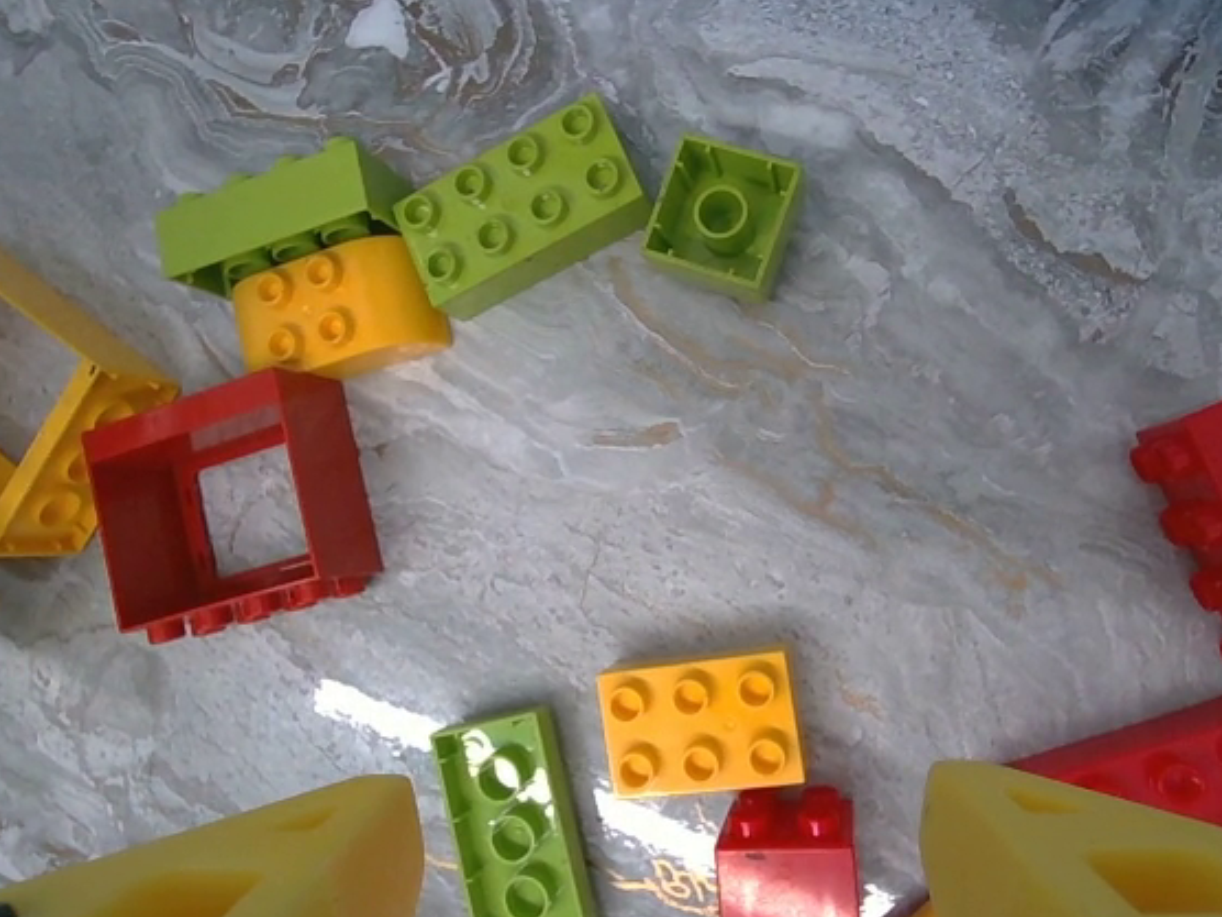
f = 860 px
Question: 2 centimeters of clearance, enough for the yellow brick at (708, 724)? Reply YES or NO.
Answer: NO

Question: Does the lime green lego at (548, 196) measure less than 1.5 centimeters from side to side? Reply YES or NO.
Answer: NO

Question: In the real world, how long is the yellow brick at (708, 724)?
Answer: 4.7 centimeters

